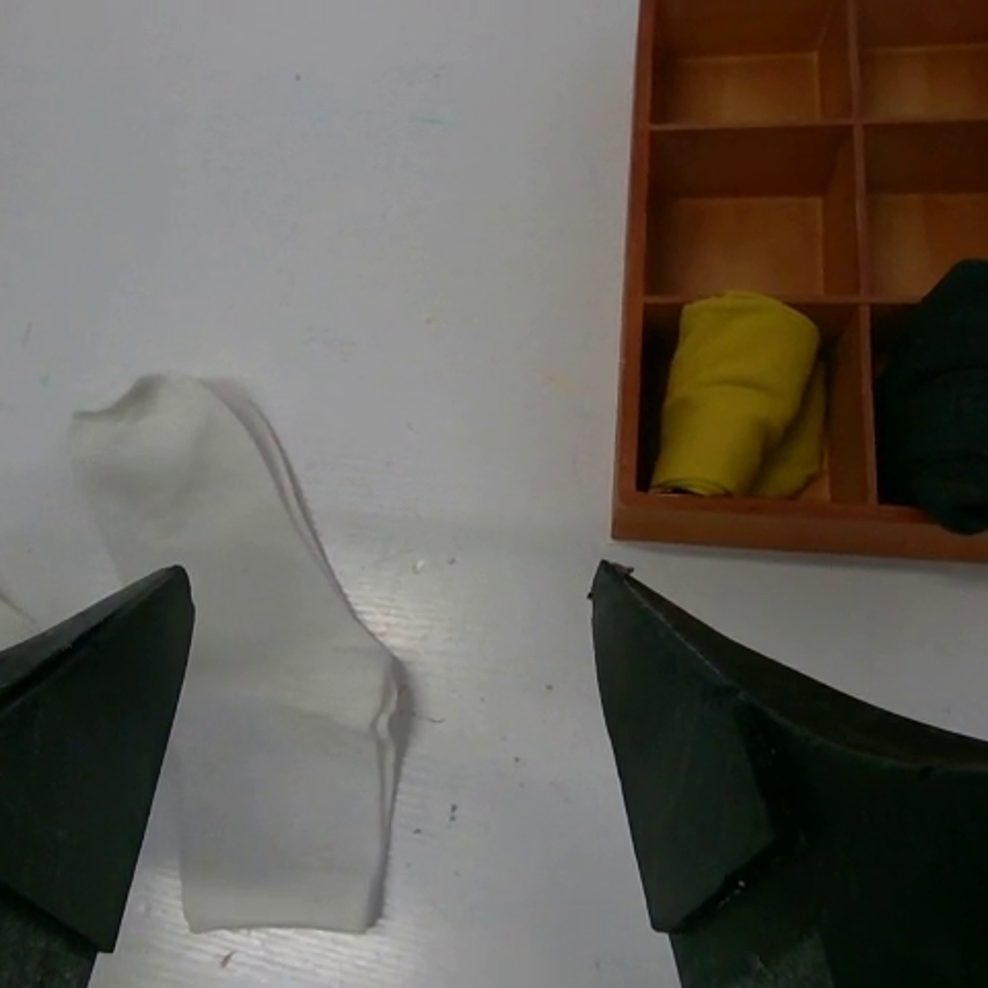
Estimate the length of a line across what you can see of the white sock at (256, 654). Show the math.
Actual size ≈ 24.4 cm
Opposite edges: (189, 379), (324, 927)
Size in the image = √((324 - 189)² + (927 - 379)²) = 564 px
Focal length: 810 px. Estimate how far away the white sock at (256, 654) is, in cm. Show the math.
Distance from the camera = focal length × actual size / size in the image = 810 × 24.4 / 564 = 35.0 cm
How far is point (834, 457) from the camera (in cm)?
32.3
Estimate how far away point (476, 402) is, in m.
0.376
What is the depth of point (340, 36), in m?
0.463
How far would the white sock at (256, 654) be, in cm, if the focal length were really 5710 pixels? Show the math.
Distance from the camera = focal length × actual size / size in the image = 5710 × 24.4 / 564 = 247.0 cm
